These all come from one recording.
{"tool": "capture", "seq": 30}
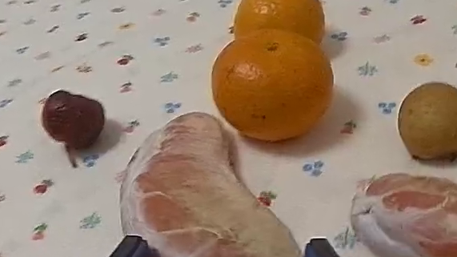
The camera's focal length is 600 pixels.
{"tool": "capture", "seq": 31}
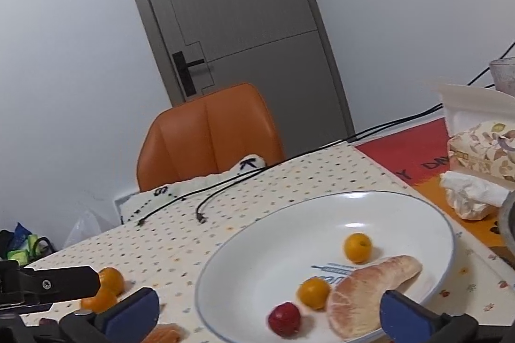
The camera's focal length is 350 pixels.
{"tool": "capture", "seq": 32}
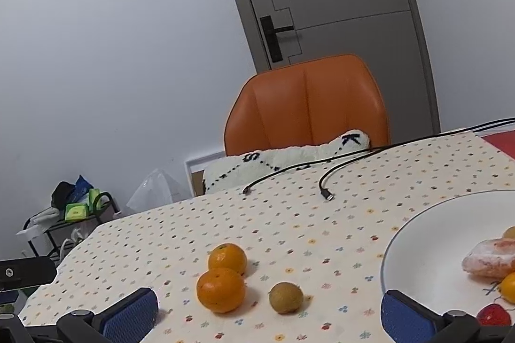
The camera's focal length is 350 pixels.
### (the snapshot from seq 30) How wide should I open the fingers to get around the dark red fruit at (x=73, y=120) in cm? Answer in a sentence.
The dark red fruit at (x=73, y=120) is approximately 2.7 cm in width.

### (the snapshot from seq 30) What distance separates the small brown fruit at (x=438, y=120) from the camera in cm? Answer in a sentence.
From where the picture was taken, the small brown fruit at (x=438, y=120) is about 18.8 cm away.

